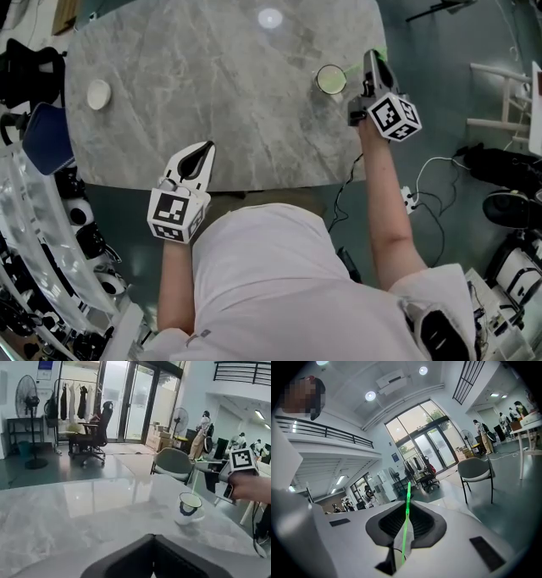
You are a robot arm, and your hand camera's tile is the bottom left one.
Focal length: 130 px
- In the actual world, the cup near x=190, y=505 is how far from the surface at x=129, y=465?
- 7.6 ft
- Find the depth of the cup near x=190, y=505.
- 1.2 ft
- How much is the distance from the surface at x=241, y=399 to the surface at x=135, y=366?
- 12.0 ft
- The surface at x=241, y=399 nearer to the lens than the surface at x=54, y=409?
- No
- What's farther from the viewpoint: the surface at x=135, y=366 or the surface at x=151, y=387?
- The surface at x=151, y=387
